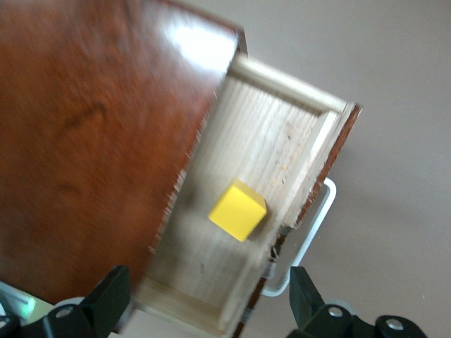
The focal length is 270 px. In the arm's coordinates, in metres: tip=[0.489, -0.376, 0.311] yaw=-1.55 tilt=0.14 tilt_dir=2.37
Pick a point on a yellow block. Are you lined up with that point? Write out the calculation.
Yellow block: at (238, 211)
Spot straight below the gripper: (231, 203)
Offset right in the picture ≈ 0.008 m
Offset up in the picture ≈ -0.010 m
Picture right, in the arm's axes = (cos(yaw), sin(yaw)) = (cos(-1.55), sin(-1.55)) = (0.021, -1.000)
Picture up, in the arm's axes = (-sin(yaw), cos(yaw)) = (1.000, 0.021)
Move = offset right × picture right + offset up × picture up = 0.008 × (0.021, -1.000) + (-0.010) × (1.000, 0.021) = (-0.010, -0.008) m
Goal = tip + move = (0.489, -0.376) + (-0.010, -0.008) = (0.479, -0.384) m
Distance to move = √((-0.010)² + (-0.008)²) = 0.013 m
Lined up (within 0.02 m)? 0.013 < 0.02, so yes
